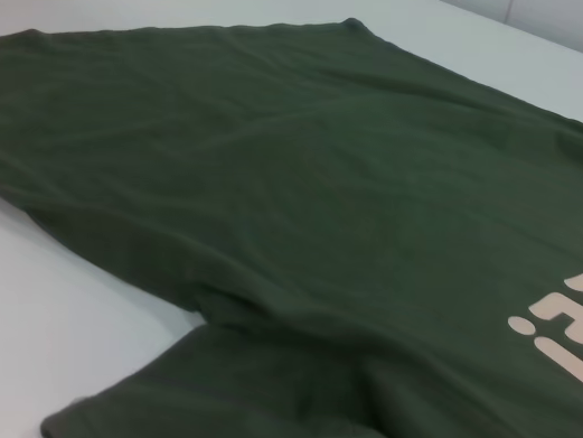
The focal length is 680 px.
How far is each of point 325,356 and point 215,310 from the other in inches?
2.20

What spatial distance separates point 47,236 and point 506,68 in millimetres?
598

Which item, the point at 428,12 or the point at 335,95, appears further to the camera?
the point at 428,12

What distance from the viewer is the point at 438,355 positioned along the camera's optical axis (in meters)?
0.30

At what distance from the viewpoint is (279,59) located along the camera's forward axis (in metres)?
0.66

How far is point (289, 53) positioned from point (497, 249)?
353mm

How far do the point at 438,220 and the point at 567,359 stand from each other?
0.418 feet

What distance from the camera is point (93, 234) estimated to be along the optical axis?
354 mm

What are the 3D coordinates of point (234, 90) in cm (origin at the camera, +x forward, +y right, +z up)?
(56.8, -4.8, 10.8)

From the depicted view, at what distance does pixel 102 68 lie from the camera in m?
0.56

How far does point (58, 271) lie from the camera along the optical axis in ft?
1.07

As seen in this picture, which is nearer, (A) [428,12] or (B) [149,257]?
(B) [149,257]

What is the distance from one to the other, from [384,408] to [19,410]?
0.14m

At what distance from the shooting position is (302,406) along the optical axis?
271 mm

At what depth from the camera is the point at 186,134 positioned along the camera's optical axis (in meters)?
0.48

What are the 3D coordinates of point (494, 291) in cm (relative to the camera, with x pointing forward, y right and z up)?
(36.7, 10.8, -3.9)

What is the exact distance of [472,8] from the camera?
3.462 feet

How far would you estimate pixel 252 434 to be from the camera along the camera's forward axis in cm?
25.5

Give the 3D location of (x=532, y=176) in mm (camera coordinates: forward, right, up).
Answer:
(507, 176, 31)

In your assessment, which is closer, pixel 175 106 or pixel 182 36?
pixel 175 106

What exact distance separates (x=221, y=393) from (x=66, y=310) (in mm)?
84

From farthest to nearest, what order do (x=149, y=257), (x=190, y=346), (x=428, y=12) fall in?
(x=428, y=12)
(x=149, y=257)
(x=190, y=346)

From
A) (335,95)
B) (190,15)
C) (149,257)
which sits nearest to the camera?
(149,257)
